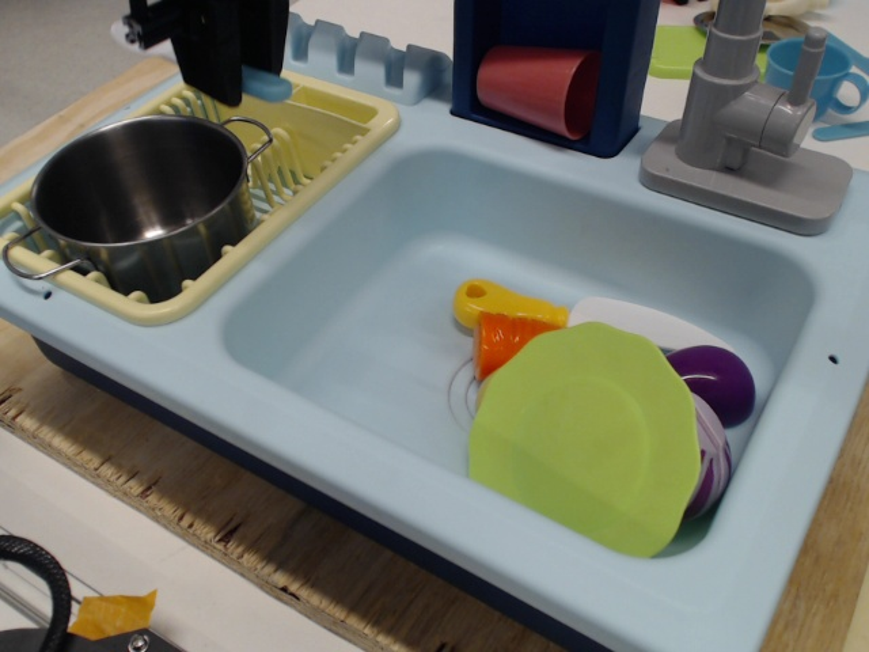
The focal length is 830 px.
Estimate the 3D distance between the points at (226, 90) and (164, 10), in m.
0.043
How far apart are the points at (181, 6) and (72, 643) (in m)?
0.222
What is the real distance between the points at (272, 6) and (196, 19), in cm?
3.6
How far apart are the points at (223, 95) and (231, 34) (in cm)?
2.7
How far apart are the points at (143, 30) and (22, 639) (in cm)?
20.7
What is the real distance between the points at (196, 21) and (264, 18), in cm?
3.7
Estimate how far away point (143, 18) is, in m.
0.295
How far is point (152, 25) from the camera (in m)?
0.296
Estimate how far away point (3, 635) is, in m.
0.255
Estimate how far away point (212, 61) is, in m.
0.325
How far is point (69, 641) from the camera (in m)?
0.253
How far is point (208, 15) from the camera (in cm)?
31.0
